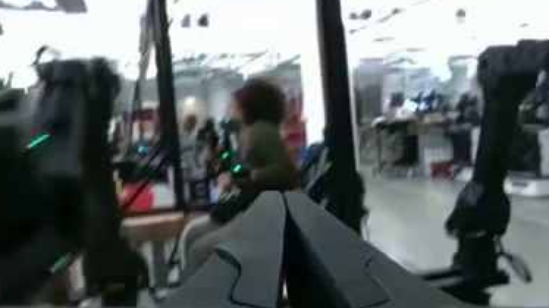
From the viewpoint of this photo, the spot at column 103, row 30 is 4.36 metres away.
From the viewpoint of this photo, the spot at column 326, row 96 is 0.76 metres away.
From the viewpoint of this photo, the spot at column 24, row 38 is 4.24 metres away.
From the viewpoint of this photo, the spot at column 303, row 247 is 0.08 metres away.
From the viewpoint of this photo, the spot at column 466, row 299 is 0.85 metres away.
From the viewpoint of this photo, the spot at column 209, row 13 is 4.49 metres away.
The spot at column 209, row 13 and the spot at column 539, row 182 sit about 3.77 metres from each other.
